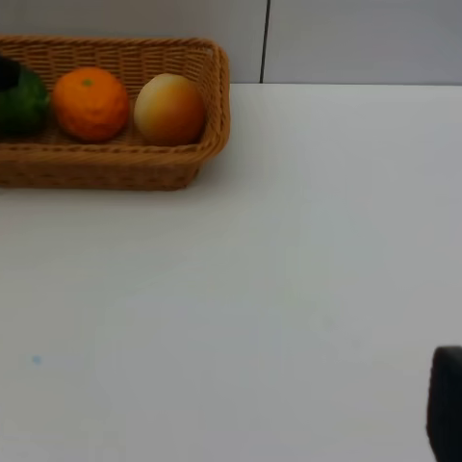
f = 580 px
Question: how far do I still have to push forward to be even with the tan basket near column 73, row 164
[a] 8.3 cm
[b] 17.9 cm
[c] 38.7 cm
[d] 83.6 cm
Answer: c

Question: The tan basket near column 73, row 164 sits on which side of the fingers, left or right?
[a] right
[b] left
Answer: b

